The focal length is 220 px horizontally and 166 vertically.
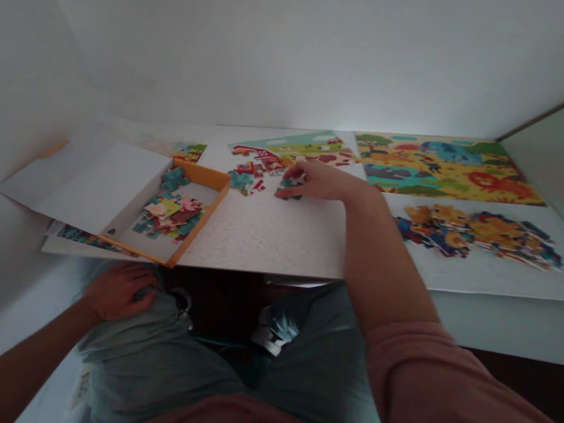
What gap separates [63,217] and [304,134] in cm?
54.4

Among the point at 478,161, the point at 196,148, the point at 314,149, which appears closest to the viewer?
the point at 196,148

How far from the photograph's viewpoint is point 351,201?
0.384 meters

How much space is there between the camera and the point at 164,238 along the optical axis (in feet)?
1.109

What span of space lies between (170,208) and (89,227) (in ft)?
0.433

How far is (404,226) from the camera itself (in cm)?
48.3

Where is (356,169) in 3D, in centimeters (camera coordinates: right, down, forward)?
(13.9, -11.3, 54.2)

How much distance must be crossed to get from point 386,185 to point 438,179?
0.363ft

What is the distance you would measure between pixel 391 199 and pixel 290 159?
21.3 centimetres

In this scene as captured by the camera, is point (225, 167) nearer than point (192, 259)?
No

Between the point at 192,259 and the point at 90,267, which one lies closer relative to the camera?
the point at 192,259

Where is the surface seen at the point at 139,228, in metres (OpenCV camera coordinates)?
(-0.235, 0.038, 0.330)

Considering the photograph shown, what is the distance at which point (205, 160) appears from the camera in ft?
1.499

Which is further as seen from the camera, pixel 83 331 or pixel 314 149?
pixel 314 149

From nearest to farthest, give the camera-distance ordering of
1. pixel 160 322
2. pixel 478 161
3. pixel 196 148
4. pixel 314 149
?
1. pixel 160 322
2. pixel 196 148
3. pixel 314 149
4. pixel 478 161

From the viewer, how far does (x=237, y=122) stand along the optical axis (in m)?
0.509

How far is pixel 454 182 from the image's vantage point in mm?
592

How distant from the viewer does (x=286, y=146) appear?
53.9 cm

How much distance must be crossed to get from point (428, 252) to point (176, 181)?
1.486 feet

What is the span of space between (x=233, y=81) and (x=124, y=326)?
672 mm

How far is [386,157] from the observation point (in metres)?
0.592

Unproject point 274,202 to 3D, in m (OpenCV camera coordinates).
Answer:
(-0.017, -0.022, 0.445)

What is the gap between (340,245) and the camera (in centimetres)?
42.4
